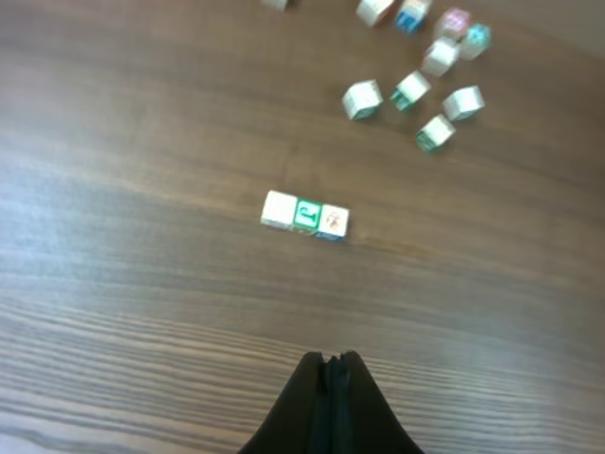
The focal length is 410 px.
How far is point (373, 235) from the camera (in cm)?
49.0
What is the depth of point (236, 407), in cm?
41.0
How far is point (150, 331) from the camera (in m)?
0.404
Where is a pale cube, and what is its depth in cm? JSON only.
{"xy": [362, 98], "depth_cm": 49.2}
